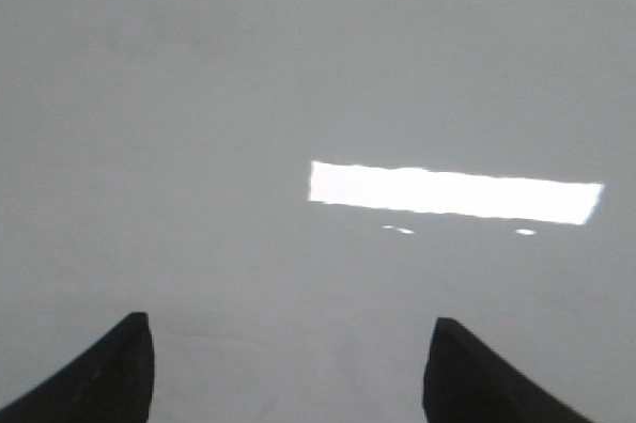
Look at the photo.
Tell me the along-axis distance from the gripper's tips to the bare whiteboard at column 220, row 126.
10.1 cm forward.
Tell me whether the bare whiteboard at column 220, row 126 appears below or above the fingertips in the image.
Above.
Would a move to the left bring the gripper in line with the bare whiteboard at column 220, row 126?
yes
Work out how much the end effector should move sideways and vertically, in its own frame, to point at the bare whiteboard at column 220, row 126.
2.6 cm left and 2.8 cm up.
